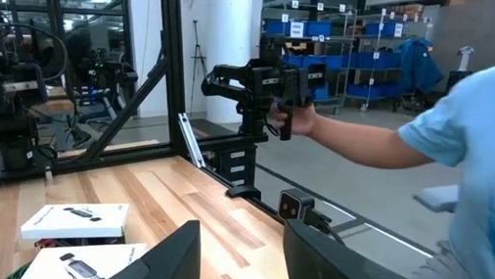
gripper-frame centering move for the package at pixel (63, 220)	199 millimeters left; 124 millimeters down
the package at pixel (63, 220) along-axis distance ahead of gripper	248 millimeters
